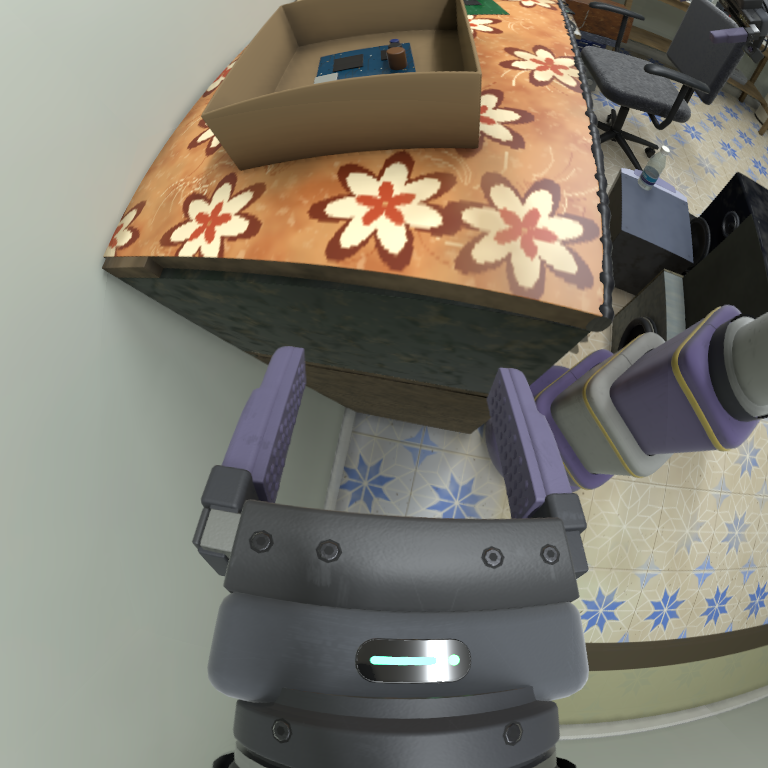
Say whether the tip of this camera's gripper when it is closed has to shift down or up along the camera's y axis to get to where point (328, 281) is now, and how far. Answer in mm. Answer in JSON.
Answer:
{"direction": "up", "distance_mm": 70}

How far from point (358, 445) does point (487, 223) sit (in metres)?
1.149

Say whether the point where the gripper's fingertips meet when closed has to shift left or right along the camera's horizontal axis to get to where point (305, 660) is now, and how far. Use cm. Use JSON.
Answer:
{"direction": "left", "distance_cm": 1.9}

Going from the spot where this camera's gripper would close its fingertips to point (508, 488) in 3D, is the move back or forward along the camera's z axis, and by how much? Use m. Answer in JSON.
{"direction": "back", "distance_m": 0.027}

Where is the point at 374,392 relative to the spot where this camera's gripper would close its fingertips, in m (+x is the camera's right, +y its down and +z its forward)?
(-0.025, 0.020, 0.583)

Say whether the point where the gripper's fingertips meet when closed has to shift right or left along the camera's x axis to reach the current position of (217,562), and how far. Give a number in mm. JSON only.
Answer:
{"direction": "left", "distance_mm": 44}

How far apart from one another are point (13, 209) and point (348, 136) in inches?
11.43

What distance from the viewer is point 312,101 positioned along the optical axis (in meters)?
0.191

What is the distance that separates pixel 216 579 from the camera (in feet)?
1.866

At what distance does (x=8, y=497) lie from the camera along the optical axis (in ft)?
0.627

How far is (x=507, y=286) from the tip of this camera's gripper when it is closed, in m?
0.112

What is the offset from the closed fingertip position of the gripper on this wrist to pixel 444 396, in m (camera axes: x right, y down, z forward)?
(0.093, 0.024, 0.455)

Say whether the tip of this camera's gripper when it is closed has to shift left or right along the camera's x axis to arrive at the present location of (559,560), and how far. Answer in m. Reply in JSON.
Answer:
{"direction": "right", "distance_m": 0.030}

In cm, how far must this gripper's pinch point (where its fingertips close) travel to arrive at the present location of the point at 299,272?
15.1

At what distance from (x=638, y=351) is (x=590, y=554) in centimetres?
95.1

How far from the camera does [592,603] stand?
1034 mm

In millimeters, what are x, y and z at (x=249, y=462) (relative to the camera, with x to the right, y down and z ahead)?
(-34, 20, 85)

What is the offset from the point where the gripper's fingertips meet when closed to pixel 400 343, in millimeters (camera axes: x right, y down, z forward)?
(10, -35, 214)

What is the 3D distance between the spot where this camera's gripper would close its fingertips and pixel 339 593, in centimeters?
8.6

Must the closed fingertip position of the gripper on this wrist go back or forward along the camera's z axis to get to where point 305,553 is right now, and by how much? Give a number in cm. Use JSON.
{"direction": "back", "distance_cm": 7.0}
